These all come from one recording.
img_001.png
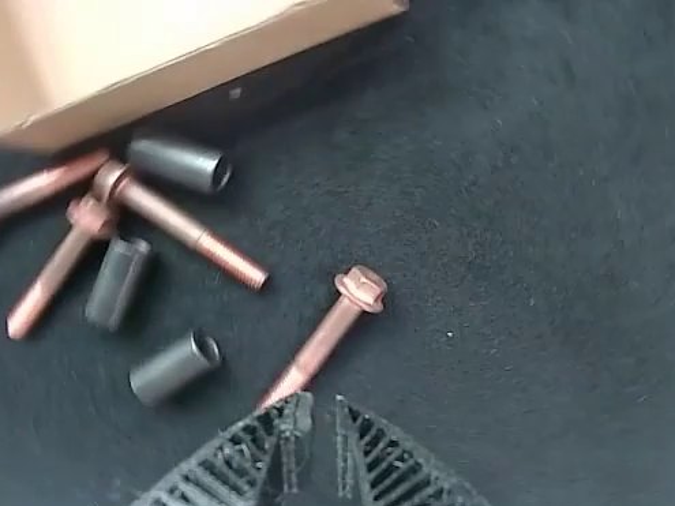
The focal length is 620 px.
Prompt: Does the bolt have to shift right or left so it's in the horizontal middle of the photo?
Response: right

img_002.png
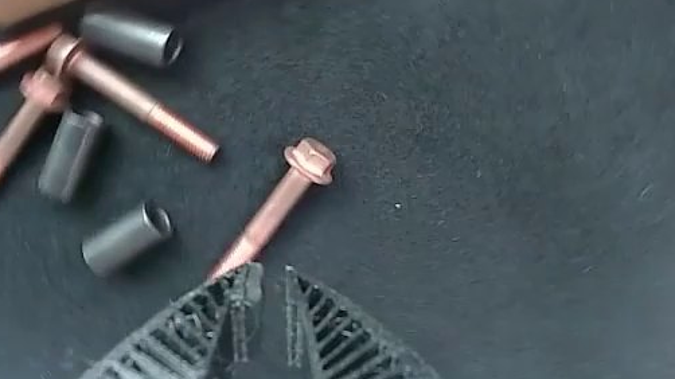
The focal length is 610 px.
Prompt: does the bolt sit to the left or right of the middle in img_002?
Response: left

